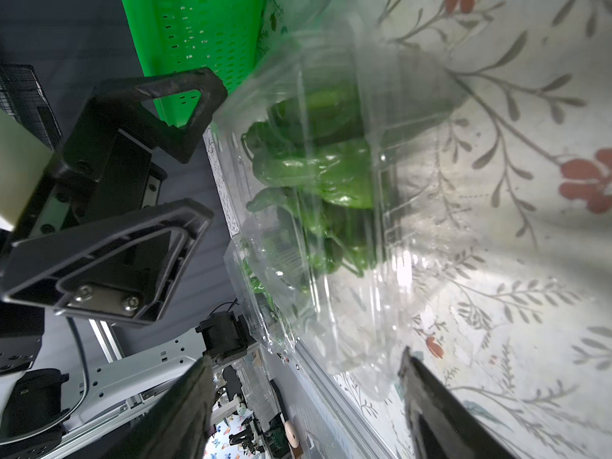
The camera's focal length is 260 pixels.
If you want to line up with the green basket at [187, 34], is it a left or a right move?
Left, that's it.
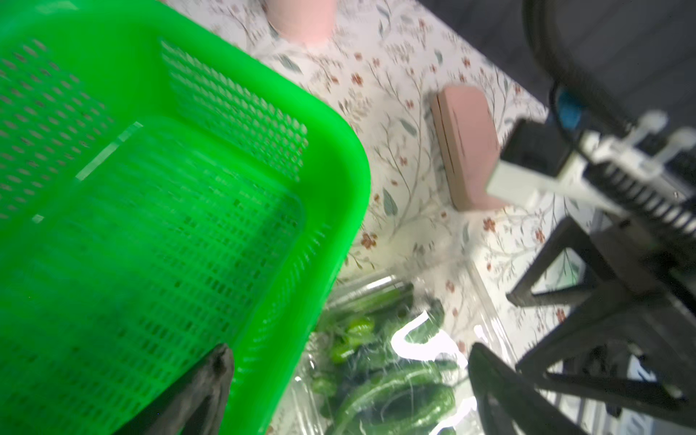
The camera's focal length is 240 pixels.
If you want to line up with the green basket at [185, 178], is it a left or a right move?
Left, that's it.
